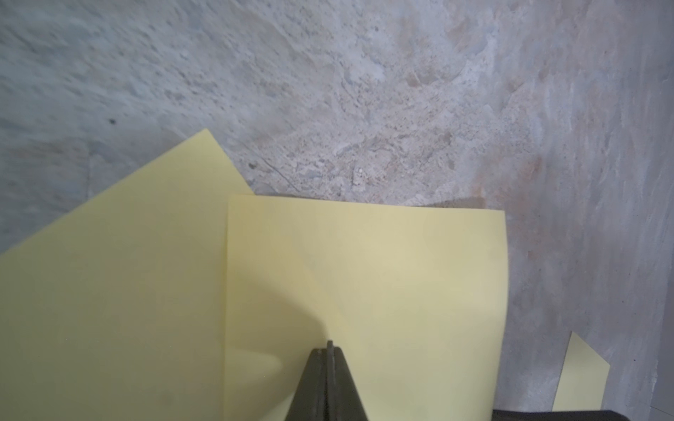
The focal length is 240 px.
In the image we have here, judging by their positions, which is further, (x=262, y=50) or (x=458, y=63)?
(x=458, y=63)

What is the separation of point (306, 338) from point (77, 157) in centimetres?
8.2

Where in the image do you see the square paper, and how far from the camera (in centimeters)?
(365, 273), 9.8 centimeters

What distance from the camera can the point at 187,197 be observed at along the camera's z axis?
66 mm

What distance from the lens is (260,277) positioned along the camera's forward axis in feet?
0.25

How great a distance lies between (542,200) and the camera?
0.18 meters

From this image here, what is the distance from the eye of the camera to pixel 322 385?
0.07 metres

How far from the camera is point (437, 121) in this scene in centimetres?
11.8

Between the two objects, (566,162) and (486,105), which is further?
(566,162)

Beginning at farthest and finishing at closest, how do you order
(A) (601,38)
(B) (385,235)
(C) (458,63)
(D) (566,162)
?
(A) (601,38), (D) (566,162), (C) (458,63), (B) (385,235)

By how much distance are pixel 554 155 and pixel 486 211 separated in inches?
3.62

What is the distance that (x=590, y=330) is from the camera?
0.768 ft

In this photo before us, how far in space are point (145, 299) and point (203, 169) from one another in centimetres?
3.7

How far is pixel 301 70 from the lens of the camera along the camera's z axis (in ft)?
0.27

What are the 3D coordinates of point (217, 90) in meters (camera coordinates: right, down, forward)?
(-0.036, -0.033, 0.071)

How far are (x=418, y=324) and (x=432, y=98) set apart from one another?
102mm

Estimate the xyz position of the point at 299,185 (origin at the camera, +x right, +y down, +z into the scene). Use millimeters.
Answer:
(-14, -8, 84)

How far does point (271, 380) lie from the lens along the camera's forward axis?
0.08 m
